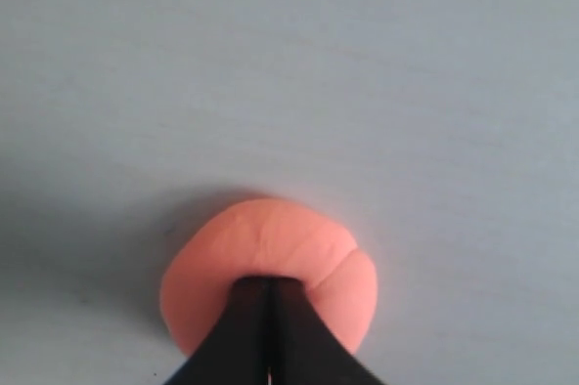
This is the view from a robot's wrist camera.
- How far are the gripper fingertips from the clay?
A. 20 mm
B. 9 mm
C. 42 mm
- A. 20 mm
